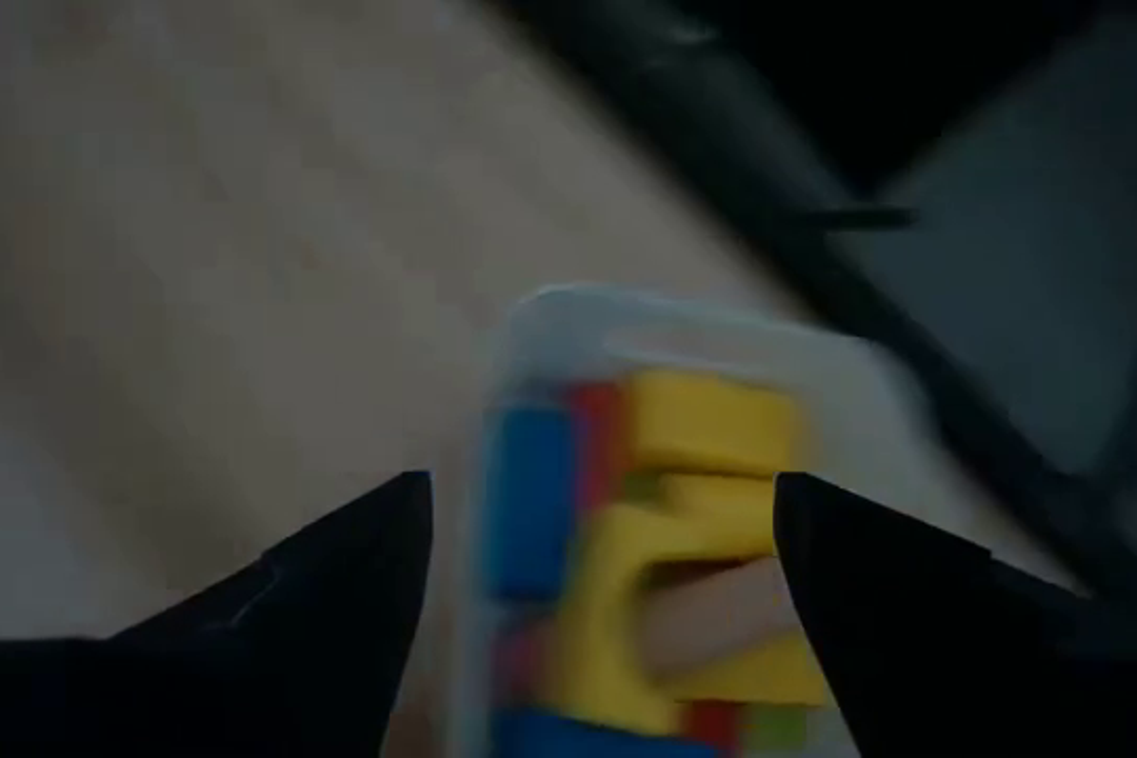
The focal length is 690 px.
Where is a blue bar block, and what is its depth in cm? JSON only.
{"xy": [521, 723], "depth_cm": 19.1}
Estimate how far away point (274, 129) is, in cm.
28.5
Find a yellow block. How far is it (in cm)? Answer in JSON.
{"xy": [727, 504], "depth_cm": 22.8}
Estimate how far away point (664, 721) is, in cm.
19.6
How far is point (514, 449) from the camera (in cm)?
23.5
